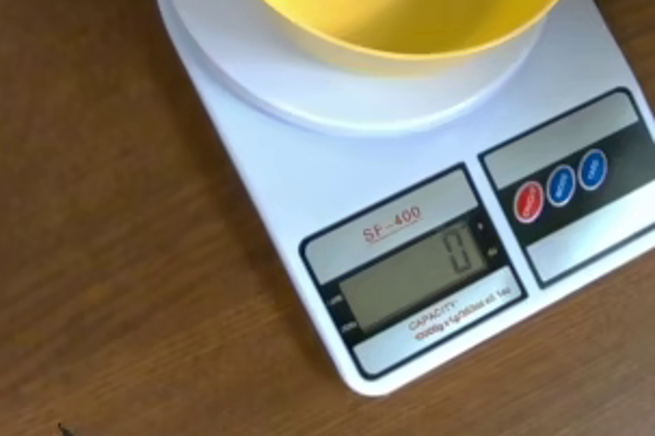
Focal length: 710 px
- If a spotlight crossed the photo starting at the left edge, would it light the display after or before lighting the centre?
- after
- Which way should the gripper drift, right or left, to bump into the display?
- right
